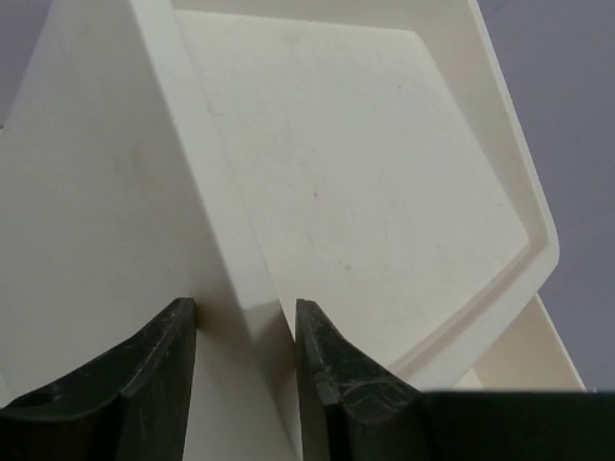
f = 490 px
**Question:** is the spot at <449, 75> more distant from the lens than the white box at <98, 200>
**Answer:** Yes

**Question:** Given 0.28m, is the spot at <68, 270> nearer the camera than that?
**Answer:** Yes

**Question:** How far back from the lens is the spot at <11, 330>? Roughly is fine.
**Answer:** The camera is 26cm from the spot at <11, 330>.

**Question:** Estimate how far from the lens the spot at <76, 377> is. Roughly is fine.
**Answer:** 8cm, roughly.

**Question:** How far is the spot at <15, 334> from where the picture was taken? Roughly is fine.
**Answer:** 26cm.

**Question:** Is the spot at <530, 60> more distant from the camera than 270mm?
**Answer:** Yes

